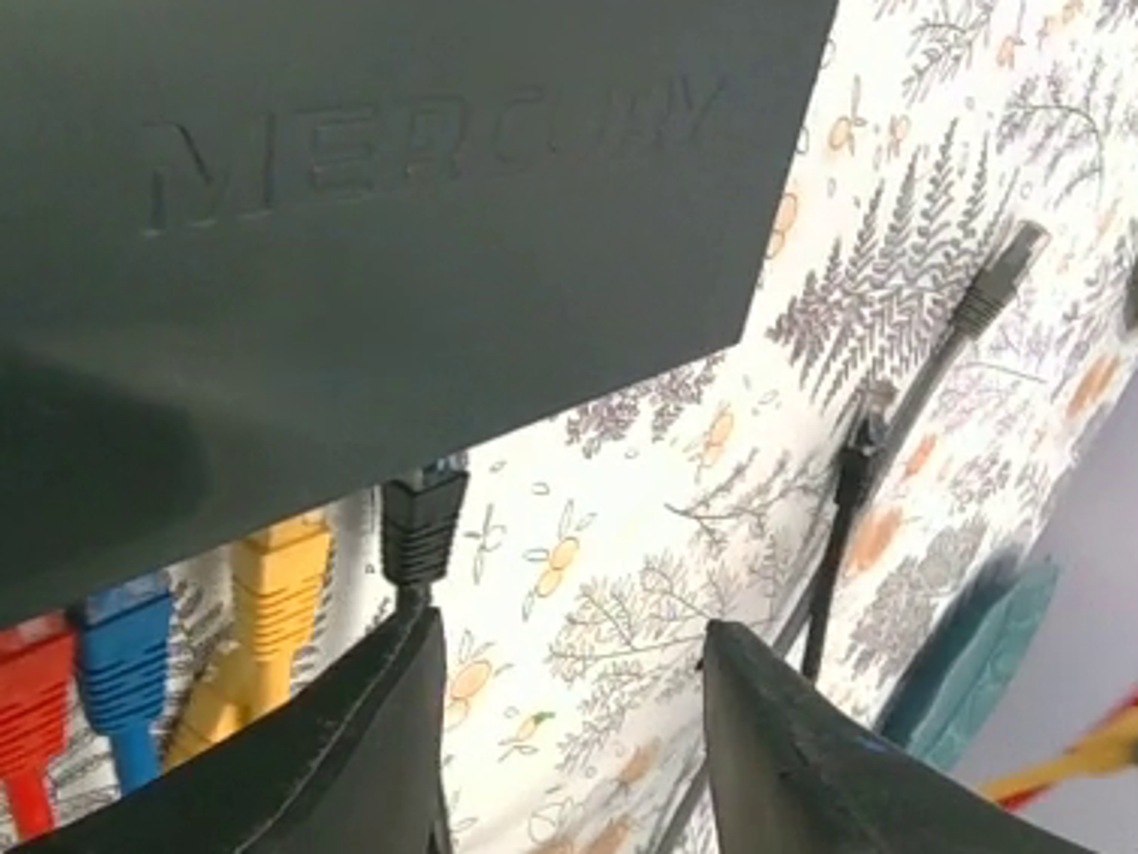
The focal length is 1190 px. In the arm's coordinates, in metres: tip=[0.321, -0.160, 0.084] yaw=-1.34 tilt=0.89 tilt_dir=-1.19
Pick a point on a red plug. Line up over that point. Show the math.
Red plug: at (16, 671)
Where the gripper would land: (350, 502)
Error right in the image: about -0.047 m
Error up in the image: about 0.001 m
Image right, in the arm's axes = (cos(yaw), sin(yaw)) = (cos(-1.34), sin(-1.34)) = (0.229, -0.973)
Image up, in the arm's axes = (-sin(yaw), cos(yaw)) = (0.973, 0.229)
Move = error right * image right + error up * image up = -0.047 * (0.229, -0.973) + 0.001 * (0.973, 0.229) = (-0.010, 0.046) m
New position = tip + move = (0.321, -0.160) + (-0.010, 0.046) = (0.311, -0.114) m
Distance to move = sqrt((-0.010)^2 + 0.046^2) = 0.047 m
Already lined up (within 0.02 m)? 0.047 >= 0.02, so no
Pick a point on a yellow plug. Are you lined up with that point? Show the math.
Yellow plug: at (279, 565)
Where the gripper would land: (350, 502)
Error right in the image: about -0.007 m
Error up in the image: about -0.013 m
Image right, in the arm's axes = (cos(yaw), sin(yaw)) = (cos(-1.34), sin(-1.34)) = (0.229, -0.973)
Image up, in the arm's axes = (-sin(yaw), cos(yaw)) = (0.973, 0.229)
Move = error right * image right + error up * image up = -0.007 * (0.229, -0.973) + (-0.013) * (0.973, 0.229) = (-0.014, 0.004) m
New position = tip + move = (0.321, -0.160) + (-0.014, 0.004) = (0.307, -0.156) m
Distance to move = sqrt((-0.014)^2 + 0.004^2) = 0.015 m
Lined up (within 0.02 m)? 0.015 < 0.02, so yes
